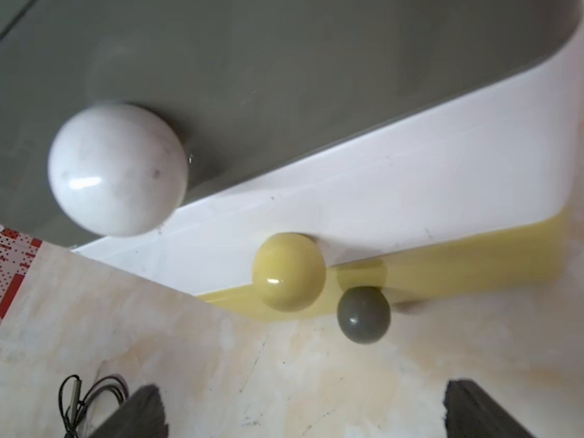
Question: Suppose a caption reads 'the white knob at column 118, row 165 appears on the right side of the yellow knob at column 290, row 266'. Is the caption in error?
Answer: Yes

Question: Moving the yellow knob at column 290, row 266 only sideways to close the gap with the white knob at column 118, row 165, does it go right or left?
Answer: Left

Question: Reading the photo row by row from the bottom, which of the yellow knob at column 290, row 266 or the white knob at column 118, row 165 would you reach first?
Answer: The yellow knob

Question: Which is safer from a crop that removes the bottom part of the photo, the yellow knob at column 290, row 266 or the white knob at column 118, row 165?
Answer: The white knob

